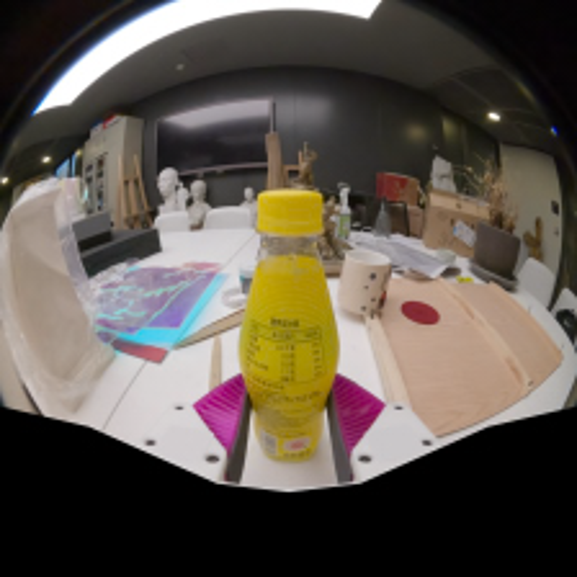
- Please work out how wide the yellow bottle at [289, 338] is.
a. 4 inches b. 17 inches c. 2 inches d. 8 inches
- c.
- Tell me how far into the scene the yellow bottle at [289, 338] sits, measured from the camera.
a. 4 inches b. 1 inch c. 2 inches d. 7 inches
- a.
